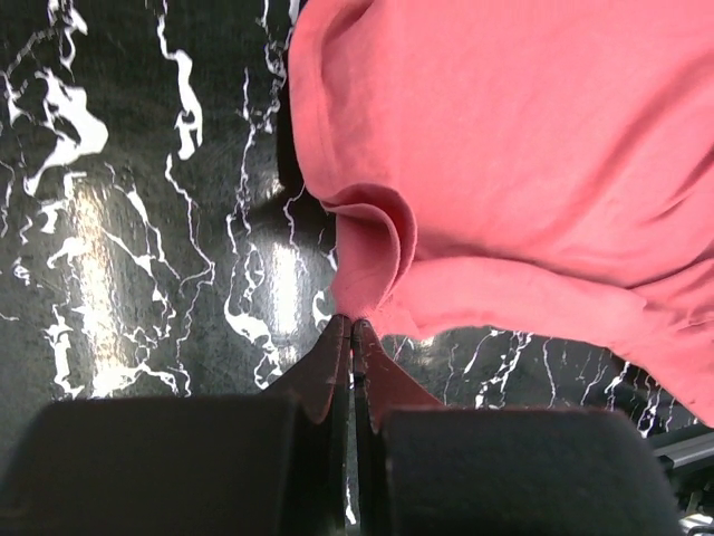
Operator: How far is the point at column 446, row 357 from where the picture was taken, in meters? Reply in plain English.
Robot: In camera coordinates, the point at column 446, row 357 has a depth of 0.331 m.
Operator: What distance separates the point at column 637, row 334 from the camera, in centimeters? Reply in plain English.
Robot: Relative to the camera, the point at column 637, row 334 sits at a depth of 36.2 cm.
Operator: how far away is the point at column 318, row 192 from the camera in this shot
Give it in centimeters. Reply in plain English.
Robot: From where the picture was taken, the point at column 318, row 192 is about 25.8 cm away.
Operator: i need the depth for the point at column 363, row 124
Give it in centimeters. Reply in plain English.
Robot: The distance from the camera to the point at column 363, row 124 is 25.1 cm.
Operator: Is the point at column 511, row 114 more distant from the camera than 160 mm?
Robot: Yep
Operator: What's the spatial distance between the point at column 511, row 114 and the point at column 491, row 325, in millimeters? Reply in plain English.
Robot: The 3D distance between the point at column 511, row 114 and the point at column 491, row 325 comes to 155 mm.
